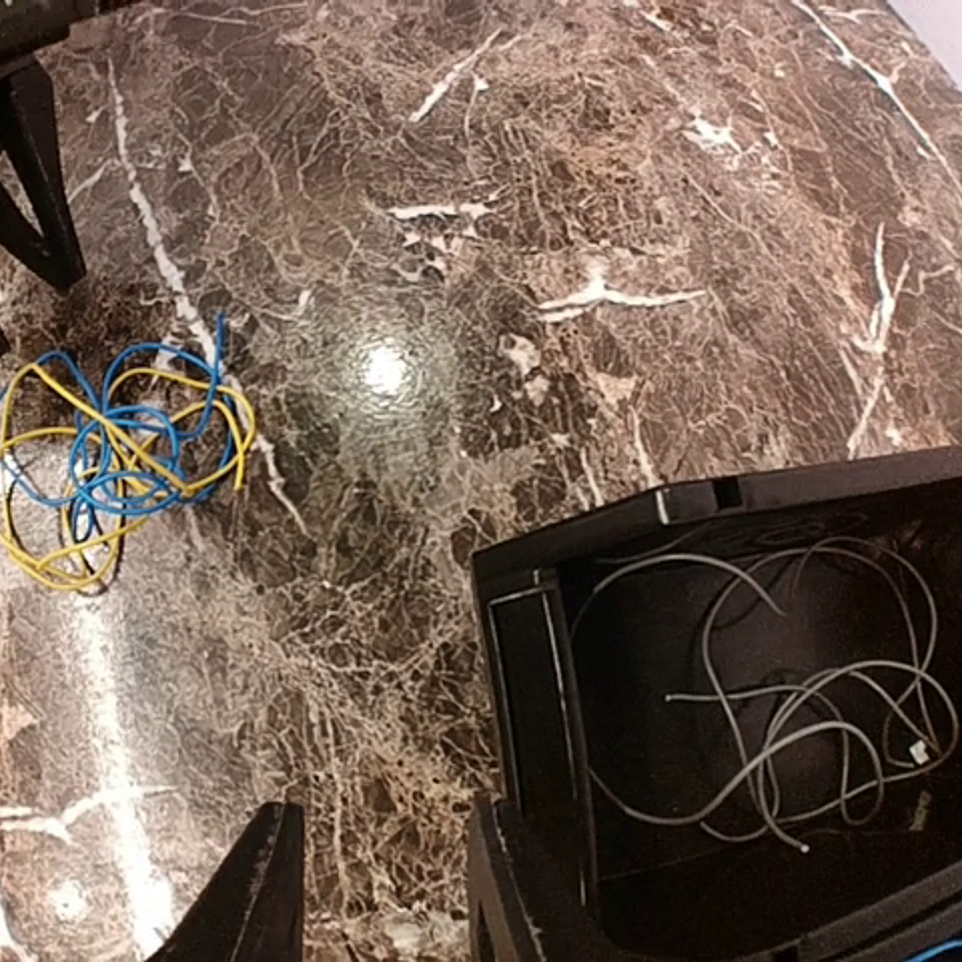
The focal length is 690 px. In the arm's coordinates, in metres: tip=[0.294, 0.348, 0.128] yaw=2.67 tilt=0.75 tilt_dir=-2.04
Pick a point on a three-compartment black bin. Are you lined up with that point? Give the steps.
Three-compartment black bin: pixel (890, 886)
Going straight down, the gripper lands at: (390, 758)
Error right in the picture ≈ 0.126 m
Error up in the picture ≈ -0.040 m
Picture right, in the arm's axes = (cos(yaw), sin(yaw)) = (cos(2.67), sin(2.67)) = (-0.891, 0.454)
Picture up, in the arm's axes = (-sin(yaw), cos(yaw)) = (-0.454, -0.891)
Move = error right * picture right + error up * picture up = 0.126 * (-0.891, 0.454) + (-0.040) * (-0.454, -0.891) = (-0.094, 0.093) m
New position = tip + move = (0.294, 0.348) + (-0.094, 0.093) = (0.200, 0.441) m
Distance to move = sqrt((-0.094)^2 + 0.093^2) = 0.132 m
Lined up (within 0.02 m)? 0.132 >= 0.02, so no
